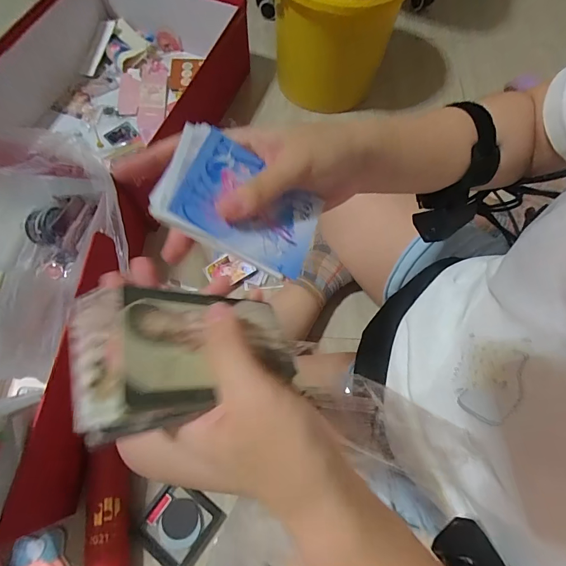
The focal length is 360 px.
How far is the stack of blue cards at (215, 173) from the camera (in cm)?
22.4
